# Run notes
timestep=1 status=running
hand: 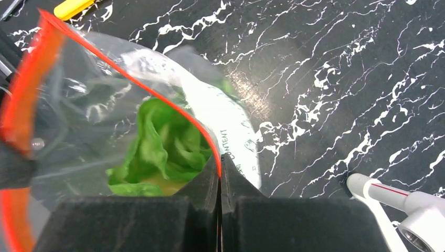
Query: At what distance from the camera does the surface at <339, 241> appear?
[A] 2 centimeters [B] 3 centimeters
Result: [B]
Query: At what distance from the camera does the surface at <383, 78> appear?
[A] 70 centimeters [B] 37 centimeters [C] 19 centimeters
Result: [B]
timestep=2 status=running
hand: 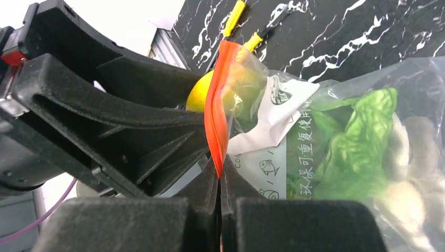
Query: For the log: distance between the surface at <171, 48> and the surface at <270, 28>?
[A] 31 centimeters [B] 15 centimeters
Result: [A]
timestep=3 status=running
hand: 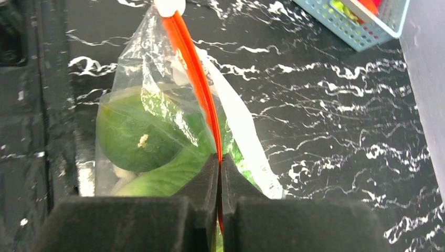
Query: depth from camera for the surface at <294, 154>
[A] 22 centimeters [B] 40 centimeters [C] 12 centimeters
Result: [B]
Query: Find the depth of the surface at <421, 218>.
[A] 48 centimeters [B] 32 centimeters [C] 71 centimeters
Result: [A]
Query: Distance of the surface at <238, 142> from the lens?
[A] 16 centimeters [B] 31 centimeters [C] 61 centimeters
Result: [A]
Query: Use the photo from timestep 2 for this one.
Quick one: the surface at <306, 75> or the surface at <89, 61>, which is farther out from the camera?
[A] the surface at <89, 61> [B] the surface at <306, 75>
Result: [B]
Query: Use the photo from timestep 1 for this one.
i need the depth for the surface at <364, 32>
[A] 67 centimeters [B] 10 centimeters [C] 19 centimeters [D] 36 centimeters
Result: [D]
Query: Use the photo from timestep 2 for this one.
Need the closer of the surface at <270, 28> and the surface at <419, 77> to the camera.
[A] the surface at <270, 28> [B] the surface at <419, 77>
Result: [B]
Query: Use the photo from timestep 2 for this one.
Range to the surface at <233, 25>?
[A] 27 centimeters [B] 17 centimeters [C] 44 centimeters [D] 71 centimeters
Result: [C]
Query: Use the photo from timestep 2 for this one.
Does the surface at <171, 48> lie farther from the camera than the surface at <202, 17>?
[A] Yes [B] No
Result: [A]
